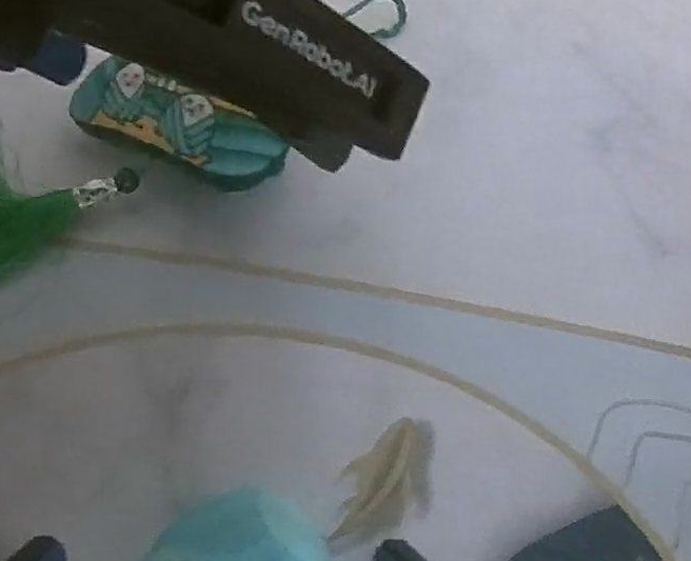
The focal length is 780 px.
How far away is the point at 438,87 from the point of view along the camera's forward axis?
0.298 m

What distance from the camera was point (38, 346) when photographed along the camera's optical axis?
0.201 metres

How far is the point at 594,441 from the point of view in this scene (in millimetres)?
198

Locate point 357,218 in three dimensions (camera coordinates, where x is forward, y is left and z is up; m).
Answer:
(0.244, -0.004, 0.019)

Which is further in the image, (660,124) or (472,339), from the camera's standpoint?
(660,124)

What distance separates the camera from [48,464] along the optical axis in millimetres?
177

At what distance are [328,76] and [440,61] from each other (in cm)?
18.4

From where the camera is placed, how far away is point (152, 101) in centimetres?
22.6

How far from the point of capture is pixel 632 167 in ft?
0.913

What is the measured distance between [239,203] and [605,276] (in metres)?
0.116

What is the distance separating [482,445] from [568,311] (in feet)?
0.186

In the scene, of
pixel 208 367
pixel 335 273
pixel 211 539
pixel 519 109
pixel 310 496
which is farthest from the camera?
pixel 519 109

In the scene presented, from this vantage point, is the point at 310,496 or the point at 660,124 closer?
the point at 310,496

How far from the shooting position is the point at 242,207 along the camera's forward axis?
24.3 cm

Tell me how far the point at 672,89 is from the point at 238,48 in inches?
10.21

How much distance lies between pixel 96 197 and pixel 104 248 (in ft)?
0.055

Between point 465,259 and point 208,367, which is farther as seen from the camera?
point 465,259

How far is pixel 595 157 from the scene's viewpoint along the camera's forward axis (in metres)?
0.280

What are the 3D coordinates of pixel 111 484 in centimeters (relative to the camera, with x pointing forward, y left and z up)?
(17.6, 5.5, -4.8)

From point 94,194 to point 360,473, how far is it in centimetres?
11.6

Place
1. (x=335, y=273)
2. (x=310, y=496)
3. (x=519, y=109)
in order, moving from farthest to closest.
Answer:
1. (x=519, y=109)
2. (x=335, y=273)
3. (x=310, y=496)

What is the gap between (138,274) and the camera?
22.1 cm

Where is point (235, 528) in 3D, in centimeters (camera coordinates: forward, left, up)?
(14.8, 2.1, -4.9)
